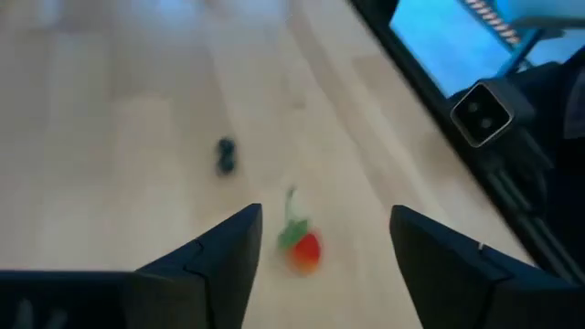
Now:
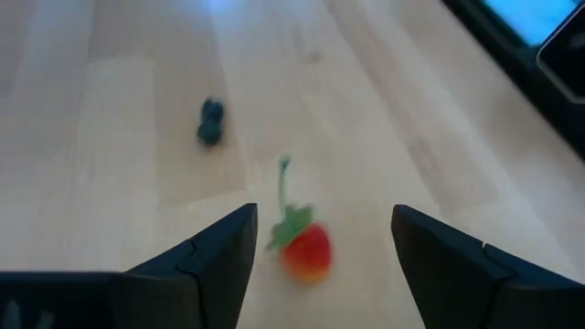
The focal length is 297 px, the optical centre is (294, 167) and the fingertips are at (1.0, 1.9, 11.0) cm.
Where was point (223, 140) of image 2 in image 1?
[236, 168]
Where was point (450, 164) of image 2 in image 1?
[394, 185]
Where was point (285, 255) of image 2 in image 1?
[286, 252]
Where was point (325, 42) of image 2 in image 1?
[307, 90]
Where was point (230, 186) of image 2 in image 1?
[245, 204]
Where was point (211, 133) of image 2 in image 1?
[228, 164]
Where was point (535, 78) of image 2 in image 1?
[450, 127]
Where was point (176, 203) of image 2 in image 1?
[204, 214]
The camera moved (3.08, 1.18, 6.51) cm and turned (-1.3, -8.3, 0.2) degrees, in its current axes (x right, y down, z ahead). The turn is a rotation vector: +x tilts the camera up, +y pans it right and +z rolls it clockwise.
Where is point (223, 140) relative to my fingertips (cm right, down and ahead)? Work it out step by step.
In image 1: (236, 168)
Lens distortion: small
Without the rotation = (236, 168) rotated by (1.3, 8.3, -0.2) degrees = (280, 161)
Disparity in x = 280 - 223 = 57 px
Pixels from centre = 280 - 294 = -14 px
Depth = (focal length * move right - pixels from centre * move ahead) / disparity = (297 * 3.08 - (-14) * 6.51) / 57 = (914.76 - (-91.14)) / 57 = 1005.9 / 57 = 17.6 cm
Right of the camera = (x - centre x) * depth / focal length = (223 - 294) * 17.6 / 297 = -4.2 cm
Down from the camera = (y - centre y) * depth / focal length = (140 - 167) * 17.6 / 297 = -1.6 cm
Offset = (right, down, depth) - fingertips = (-4.2, -1.6, 17.6) - (1.0, 1.9, 11.0) = (-5.2, -3.5, 6.6) cm
Is that point where the fingertips would close? no
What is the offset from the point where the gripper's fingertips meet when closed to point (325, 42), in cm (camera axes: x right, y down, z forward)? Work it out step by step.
In image 1: (307, 90)
Lens distortion: small
Without the rotation = (307, 90) rotated by (1.3, 8.3, -0.2) degrees = (351, 81)
Disparity in y = 81 - 42 = 39 px
Pixels from centre = 81 - 167 = -86 px
Depth = (focal length * move down - pixels from centre * move ahead) / disparity = (297 * 1.18 - (-86) * 6.51) / 39 = (350.46 - (-559.86)) / 39 = 910.32 / 39 = 23.3 cm
Right of the camera = (x - centre x) * depth / focal length = (325 - 294) * 23.3 / 297 = 2.4 cm
Down from the camera = (y - centre y) * depth / focal length = (42 - 167) * 23.3 / 297 = -9.8 cm
Offset = (right, down, depth) - fingertips = (2.4, -9.8, 23.3) - (1.0, 1.9, 11.0) = (1.4, -11.7, 12.3) cm
Is that point where the fingertips would close? no
